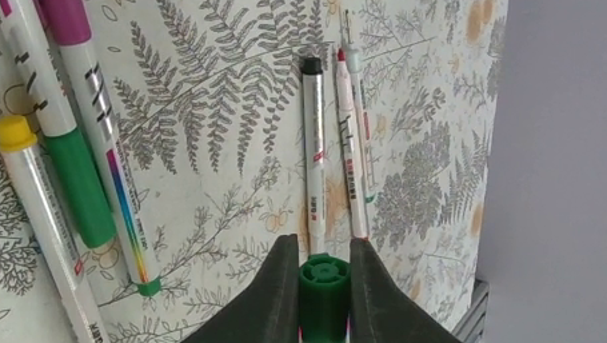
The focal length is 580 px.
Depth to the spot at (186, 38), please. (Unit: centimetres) 22.7 centimetres
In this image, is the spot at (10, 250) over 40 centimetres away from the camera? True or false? False
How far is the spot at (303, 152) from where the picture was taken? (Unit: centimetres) 31.6 centimetres
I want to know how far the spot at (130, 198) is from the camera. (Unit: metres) 0.205 metres
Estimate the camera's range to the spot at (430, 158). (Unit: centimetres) 48.3 centimetres
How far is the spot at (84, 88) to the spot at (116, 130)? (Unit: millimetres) 18 millimetres
